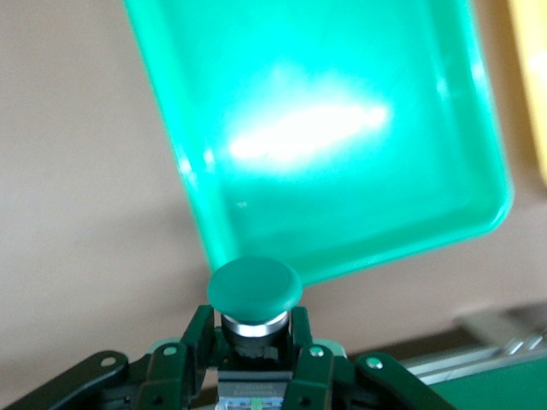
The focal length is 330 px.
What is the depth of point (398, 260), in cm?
29.5
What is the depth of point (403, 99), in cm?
28.0
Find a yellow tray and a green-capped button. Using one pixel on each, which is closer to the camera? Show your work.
Yellow tray: at (532, 17), depth ≈ 24.7 cm
Green-capped button: at (251, 289), depth ≈ 12.7 cm
Depths: 12.7 < 24.7
Answer: green-capped button
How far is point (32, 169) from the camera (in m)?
0.29
